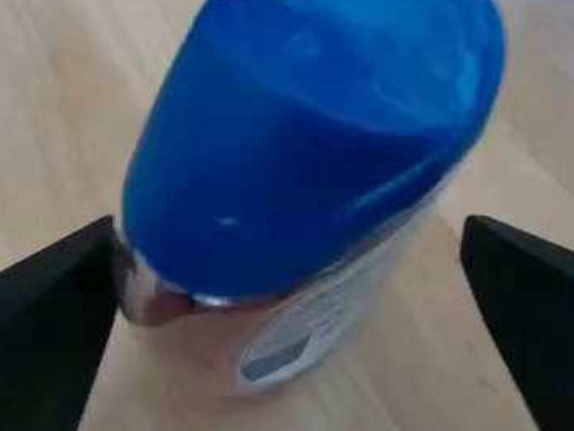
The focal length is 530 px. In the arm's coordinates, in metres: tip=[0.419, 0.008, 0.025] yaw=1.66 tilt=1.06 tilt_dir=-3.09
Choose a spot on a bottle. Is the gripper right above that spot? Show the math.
Bottle: at (256, 258)
Going straight down, the gripper lands at: (272, 307)
Gap right in the image ≈ -0.011 m
Gap up in the image ≈ -0.019 m (as if seen from straight overhead; perspective puts the point's pixel above the landing spot)
Image right, in the arm's axes = (cos(yaw), sin(yaw)) = (cos(1.66), sin(1.66)) = (-0.089, 0.996)
Image up, in the arm's axes = (-sin(yaw), cos(yaw)) = (-0.996, -0.089)
Move = gap right · image right + gap up · image up = -0.011 · (-0.089, 0.996) + (-0.019) · (-0.996, -0.089) = (0.020, -0.009) m
Target = tip + move = (0.419, 0.008) + (0.020, -0.009) = (0.439, -0.001) m
Distance to move = √(0.020² + (-0.009)²) = 0.022 m
Lined up (within 0.02 m)? 0.022 ≥ 0.02, so no
